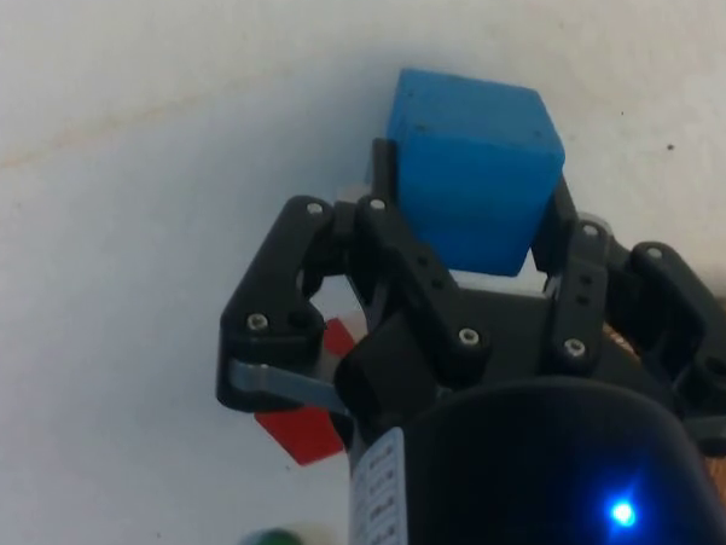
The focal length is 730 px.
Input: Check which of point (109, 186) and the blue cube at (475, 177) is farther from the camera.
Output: Point (109, 186) is further.
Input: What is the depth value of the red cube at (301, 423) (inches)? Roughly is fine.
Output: Around 14 in.
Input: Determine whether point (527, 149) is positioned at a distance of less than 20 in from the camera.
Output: Yes
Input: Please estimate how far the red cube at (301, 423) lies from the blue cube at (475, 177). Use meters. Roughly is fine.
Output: 0.21 m
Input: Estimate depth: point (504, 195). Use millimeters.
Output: 203 mm.
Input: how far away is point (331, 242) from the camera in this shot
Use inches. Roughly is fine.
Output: Roughly 7 in.
